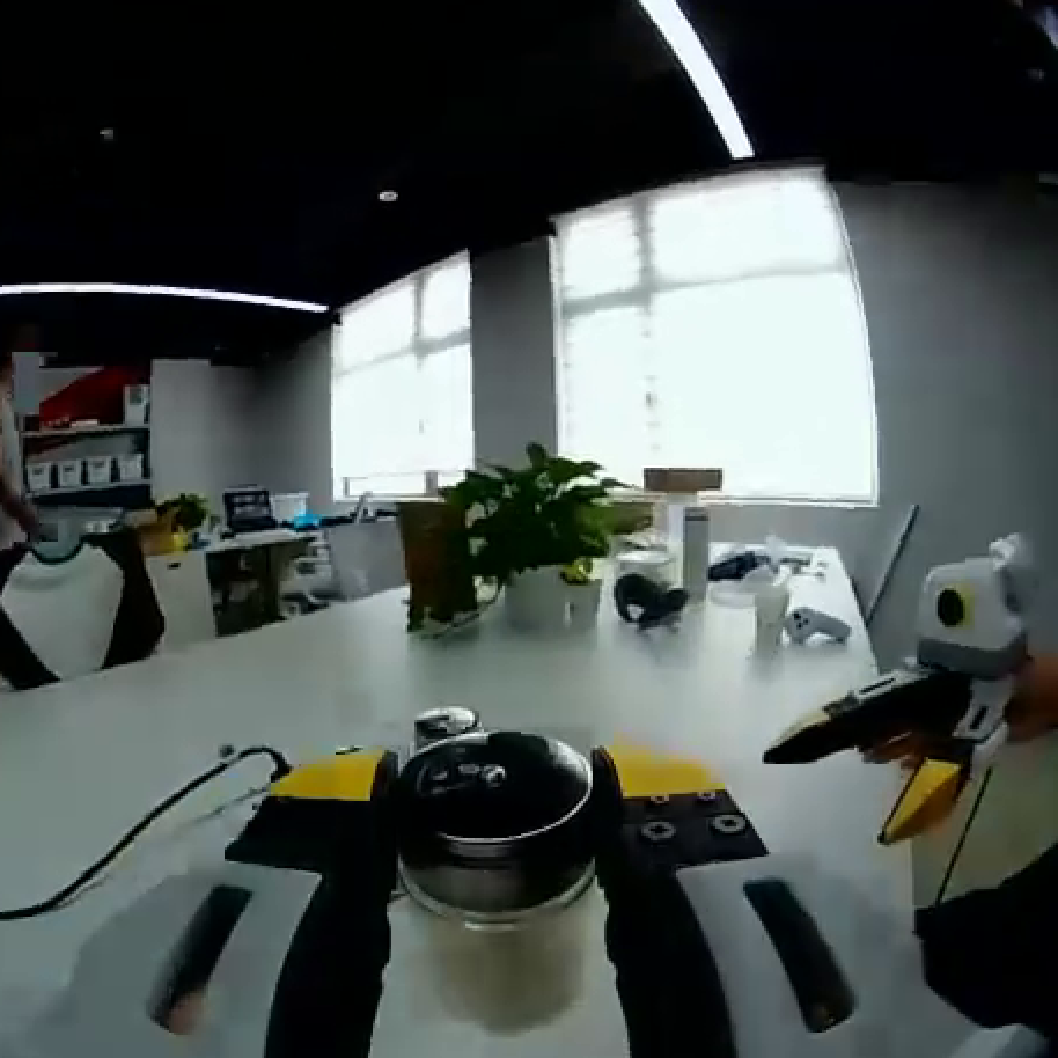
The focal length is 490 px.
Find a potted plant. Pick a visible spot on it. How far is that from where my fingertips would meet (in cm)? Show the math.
Where the fingertips would meet: pixel (489, 724), depth ≈ 12.4 cm
Potted plant: pixel (538, 519), depth ≈ 94.1 cm
Ahead = object depth - fingertip depth = 94.1 - 12.4 = 81.7 cm
Right of the fingertips ≈ 7.8 cm
Down from the fingertips ≈ -8.3 cm
Total distance = sqrt(ahead^2 + right^2 + down^2) = sqrt(81.7^2 + 7.8^2 + (-8.3)^2) = 82.5 cm
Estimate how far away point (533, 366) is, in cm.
275.1
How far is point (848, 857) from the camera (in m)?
0.26
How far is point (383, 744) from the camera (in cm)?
54.5
